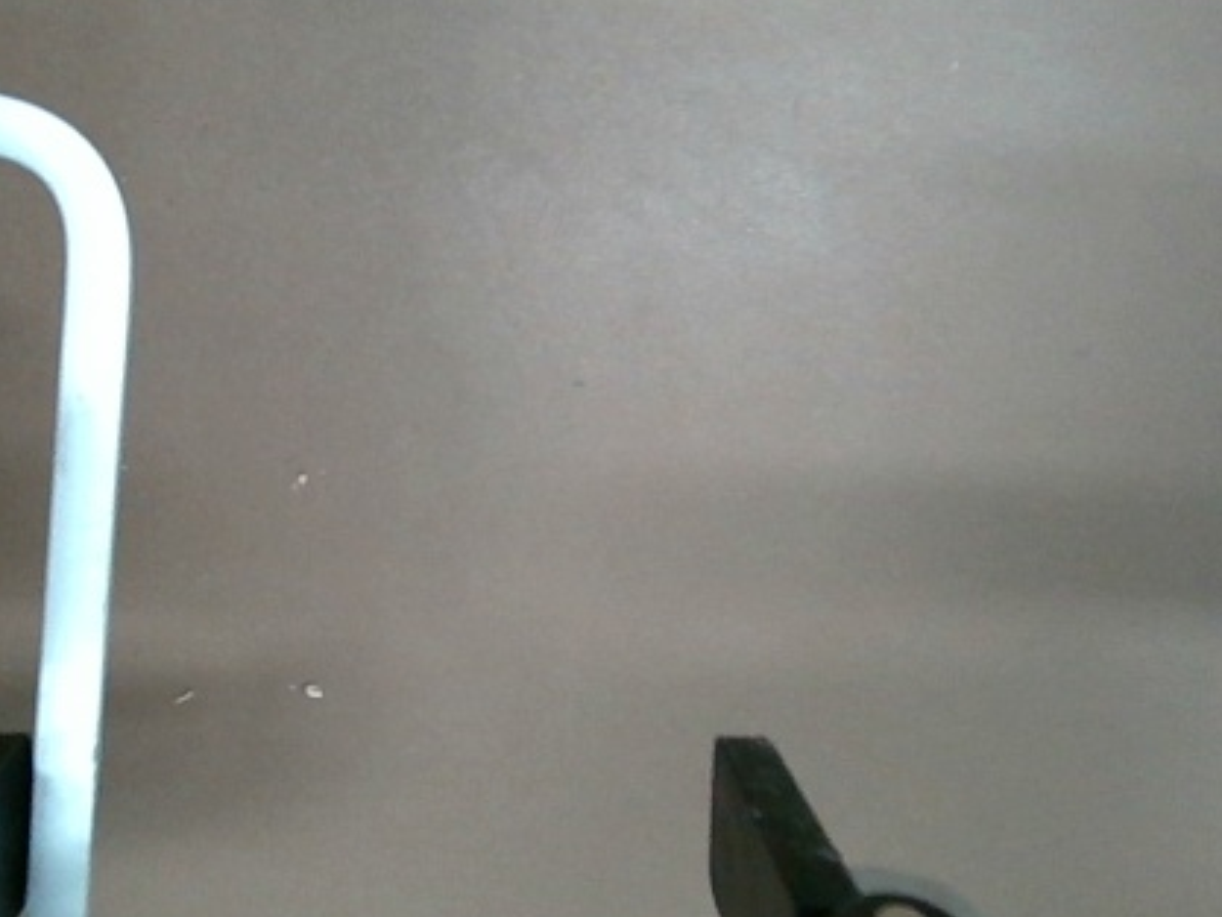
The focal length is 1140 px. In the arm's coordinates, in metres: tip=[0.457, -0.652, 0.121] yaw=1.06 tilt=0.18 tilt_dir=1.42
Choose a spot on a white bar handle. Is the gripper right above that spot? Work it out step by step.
White bar handle: pixel (89, 528)
Going straight down, the gripper lands at: (327, 624)
Offset right in the image ≈ -0.035 m
Offset up in the image ≈ 0.048 m
Image right, in the arm's axes = (cos(yaw), sin(yaw)) = (cos(1.06), sin(1.06)) = (0.489, 0.872)
Image up, in the arm's axes = (-sin(yaw), cos(yaw)) = (-0.872, 0.489)
Move = offset right × image right + offset up × image up = -0.035 × (0.489, 0.872) + 0.048 × (-0.872, 0.489) = (-0.059, -0.007) m
Goal = tip + move = (0.457, -0.652) + (-0.059, -0.007) = (0.398, -0.659) m
Length of the move = √((-0.059)² + (-0.007)²) = 0.059 m
Lined up (within 0.02 m)? 0.059 ≥ 0.02, so no
